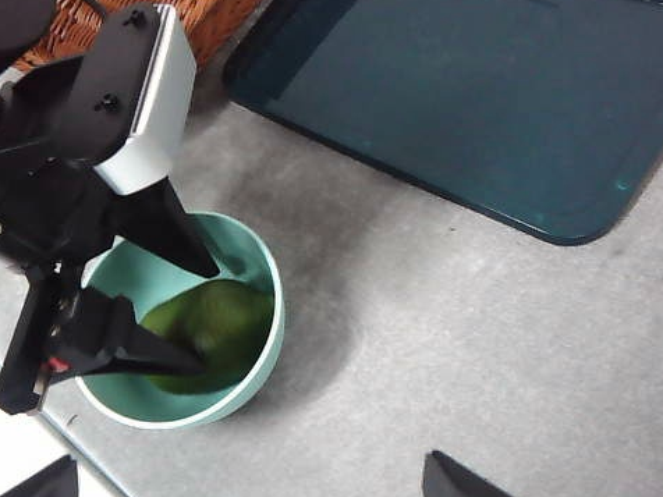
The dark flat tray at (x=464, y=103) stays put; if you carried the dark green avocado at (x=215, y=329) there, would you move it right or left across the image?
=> right
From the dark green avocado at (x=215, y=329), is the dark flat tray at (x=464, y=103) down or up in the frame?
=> up
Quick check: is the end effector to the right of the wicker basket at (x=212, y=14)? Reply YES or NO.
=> YES
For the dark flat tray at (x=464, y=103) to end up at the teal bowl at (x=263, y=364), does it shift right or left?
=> left
